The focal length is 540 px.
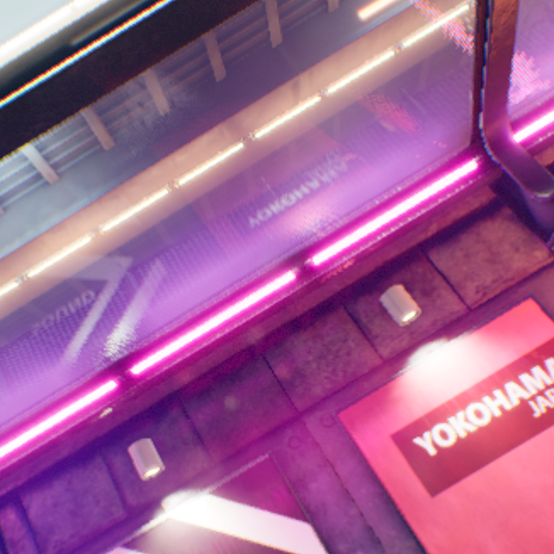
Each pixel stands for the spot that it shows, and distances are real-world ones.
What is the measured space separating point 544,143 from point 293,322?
339 centimetres

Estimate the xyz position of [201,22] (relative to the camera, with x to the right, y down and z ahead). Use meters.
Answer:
(-0.51, -1.61, 3.88)

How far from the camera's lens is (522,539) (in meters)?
5.37

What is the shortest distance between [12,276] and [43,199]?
2.26 m

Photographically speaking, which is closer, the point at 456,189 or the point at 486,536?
the point at 486,536

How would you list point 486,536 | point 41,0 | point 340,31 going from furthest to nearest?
point 340,31 → point 41,0 → point 486,536

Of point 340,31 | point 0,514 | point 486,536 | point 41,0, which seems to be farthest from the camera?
point 340,31

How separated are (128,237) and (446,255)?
11276 millimetres

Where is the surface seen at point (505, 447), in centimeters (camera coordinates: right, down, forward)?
(247, 188, 583)

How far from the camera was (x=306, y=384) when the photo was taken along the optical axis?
21.6 feet

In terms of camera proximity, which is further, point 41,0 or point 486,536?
point 41,0

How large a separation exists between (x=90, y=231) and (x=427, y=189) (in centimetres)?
1127

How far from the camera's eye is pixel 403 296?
257 inches

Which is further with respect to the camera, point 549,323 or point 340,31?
point 340,31

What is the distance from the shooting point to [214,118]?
50.1 feet

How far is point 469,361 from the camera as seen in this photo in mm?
6341

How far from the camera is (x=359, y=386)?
6513 mm

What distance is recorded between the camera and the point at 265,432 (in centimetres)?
637

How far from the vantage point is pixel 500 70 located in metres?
5.93

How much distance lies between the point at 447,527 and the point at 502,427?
1257 millimetres

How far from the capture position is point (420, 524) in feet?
18.3

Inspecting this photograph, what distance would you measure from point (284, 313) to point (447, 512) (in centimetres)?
298

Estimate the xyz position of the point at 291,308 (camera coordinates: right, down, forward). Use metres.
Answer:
(0.17, 0.44, 6.92)
